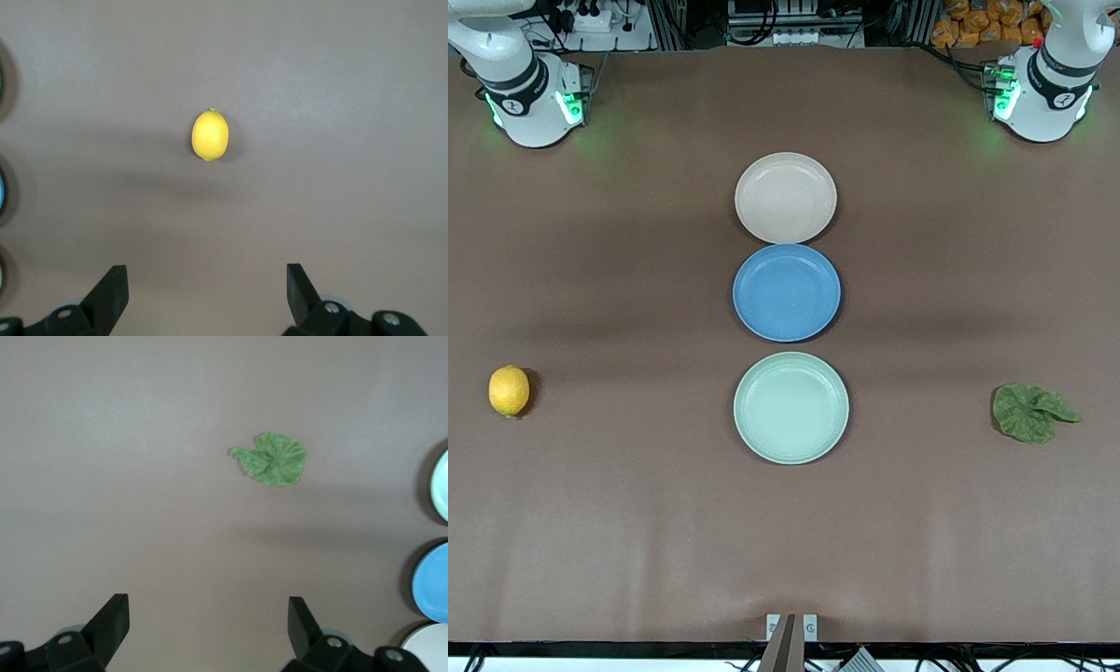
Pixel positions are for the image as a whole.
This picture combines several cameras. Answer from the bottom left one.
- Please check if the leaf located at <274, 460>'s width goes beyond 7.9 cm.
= Yes.
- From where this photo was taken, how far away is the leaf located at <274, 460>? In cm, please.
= 55.2
